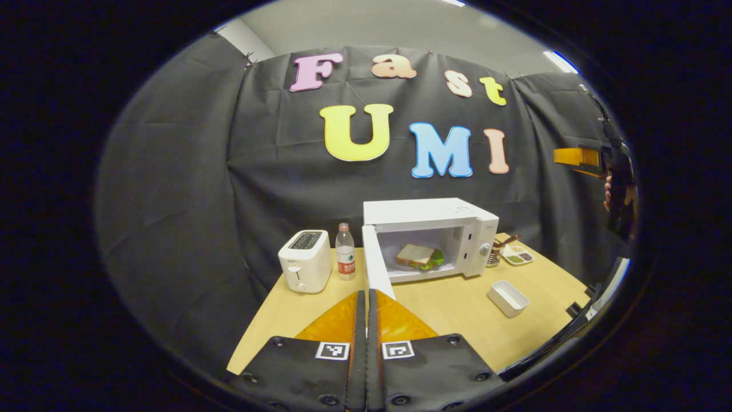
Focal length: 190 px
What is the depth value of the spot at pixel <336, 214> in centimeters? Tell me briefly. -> The spot at pixel <336, 214> sits 84.1cm from the camera.
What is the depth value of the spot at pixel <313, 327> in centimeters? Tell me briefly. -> The spot at pixel <313, 327> sits 8.2cm from the camera.
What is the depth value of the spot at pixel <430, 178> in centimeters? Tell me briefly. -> The spot at pixel <430, 178> sits 87.0cm from the camera.
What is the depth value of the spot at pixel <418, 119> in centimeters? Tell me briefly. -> The spot at pixel <418, 119> sits 80.5cm from the camera.
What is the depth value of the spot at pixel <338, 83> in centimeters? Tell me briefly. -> The spot at pixel <338, 83> sits 73.7cm from the camera.
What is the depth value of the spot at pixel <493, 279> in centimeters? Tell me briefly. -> The spot at pixel <493, 279> sits 52.6cm from the camera.
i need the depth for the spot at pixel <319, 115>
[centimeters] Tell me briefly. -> The camera sees the spot at pixel <319, 115> at a depth of 75.5cm.
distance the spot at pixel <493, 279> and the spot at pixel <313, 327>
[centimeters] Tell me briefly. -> The spot at pixel <493, 279> and the spot at pixel <313, 327> sit about 72.1cm from each other.
